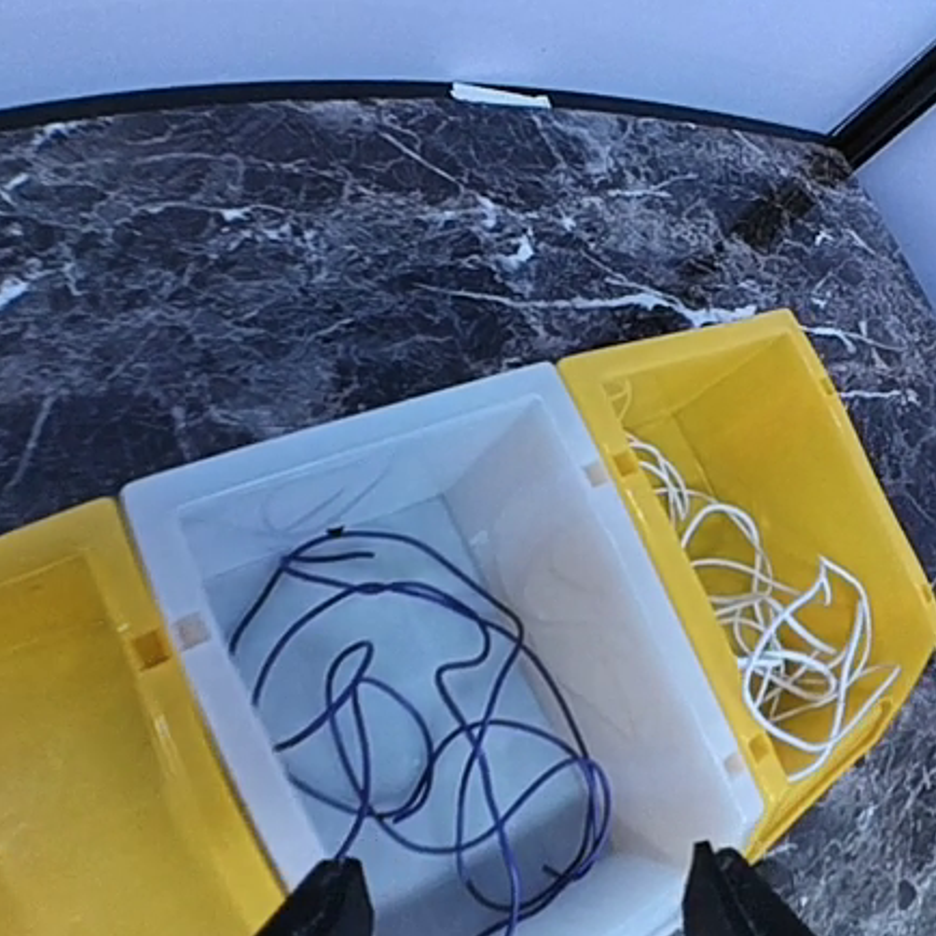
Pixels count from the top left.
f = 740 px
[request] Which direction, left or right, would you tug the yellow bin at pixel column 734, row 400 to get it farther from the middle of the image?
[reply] Right
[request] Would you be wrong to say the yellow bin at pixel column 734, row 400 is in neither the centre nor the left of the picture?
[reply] No
